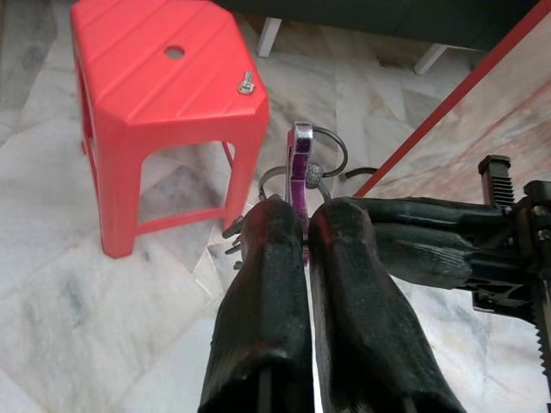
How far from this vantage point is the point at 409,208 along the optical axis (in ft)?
0.457

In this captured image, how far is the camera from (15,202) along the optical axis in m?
0.794

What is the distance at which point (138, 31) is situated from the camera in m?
0.544

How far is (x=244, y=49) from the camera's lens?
60.6 cm

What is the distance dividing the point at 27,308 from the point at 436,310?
1.044 m

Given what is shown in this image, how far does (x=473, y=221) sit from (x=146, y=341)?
0.766 meters

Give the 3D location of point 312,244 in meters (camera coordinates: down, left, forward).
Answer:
(0.010, -0.009, 0.090)

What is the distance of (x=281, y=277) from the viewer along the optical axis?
0.066m

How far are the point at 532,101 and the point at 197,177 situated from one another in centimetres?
75.7

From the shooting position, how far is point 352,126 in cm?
124.7

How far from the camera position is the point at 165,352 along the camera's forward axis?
2.478 ft

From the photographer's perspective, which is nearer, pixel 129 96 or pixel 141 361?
pixel 129 96

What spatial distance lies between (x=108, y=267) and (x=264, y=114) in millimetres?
517

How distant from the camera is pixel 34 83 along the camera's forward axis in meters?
0.932

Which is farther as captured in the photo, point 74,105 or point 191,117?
point 74,105

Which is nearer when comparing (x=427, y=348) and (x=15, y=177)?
(x=427, y=348)

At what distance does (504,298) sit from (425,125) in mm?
440

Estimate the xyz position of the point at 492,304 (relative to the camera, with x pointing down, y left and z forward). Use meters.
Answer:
(0.045, -0.097, 0.158)

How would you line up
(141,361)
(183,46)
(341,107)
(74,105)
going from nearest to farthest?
(183,46) → (141,361) → (74,105) → (341,107)

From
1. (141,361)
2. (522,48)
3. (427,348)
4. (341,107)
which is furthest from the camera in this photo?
(341,107)

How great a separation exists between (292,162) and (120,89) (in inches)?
17.97

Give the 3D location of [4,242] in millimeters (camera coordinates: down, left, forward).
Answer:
(81, 597, 752)

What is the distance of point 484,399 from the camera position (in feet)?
3.143
